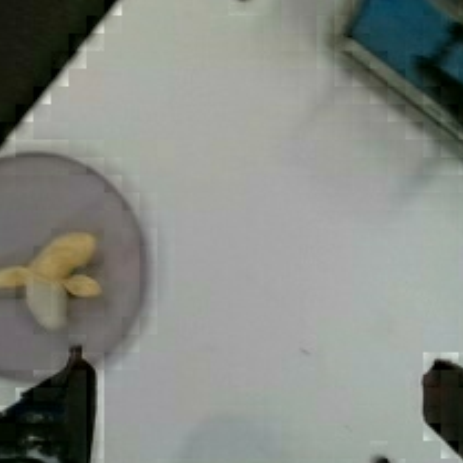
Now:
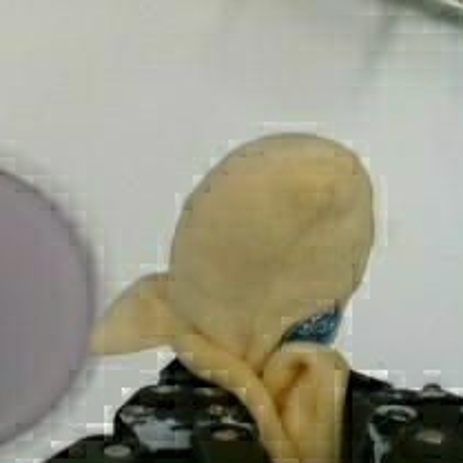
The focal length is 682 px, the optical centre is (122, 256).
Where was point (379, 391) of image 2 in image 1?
on the gripper
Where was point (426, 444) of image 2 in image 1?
on the gripper
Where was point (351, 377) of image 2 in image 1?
on the gripper
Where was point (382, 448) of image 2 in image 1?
on the gripper
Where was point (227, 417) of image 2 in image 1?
on the gripper
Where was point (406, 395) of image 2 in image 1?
on the gripper
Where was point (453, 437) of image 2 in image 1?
on the gripper
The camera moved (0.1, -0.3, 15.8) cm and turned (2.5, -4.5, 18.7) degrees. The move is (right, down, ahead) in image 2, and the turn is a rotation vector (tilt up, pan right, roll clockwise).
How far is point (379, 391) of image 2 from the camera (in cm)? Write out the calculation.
Same point in image 1: it moves with the camera, so can't triangulate
Depth ≈ 14.2 cm
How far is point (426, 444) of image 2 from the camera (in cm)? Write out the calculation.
Same point in image 1: it moves with the camera, so can't triangulate
Depth ≈ 11.6 cm
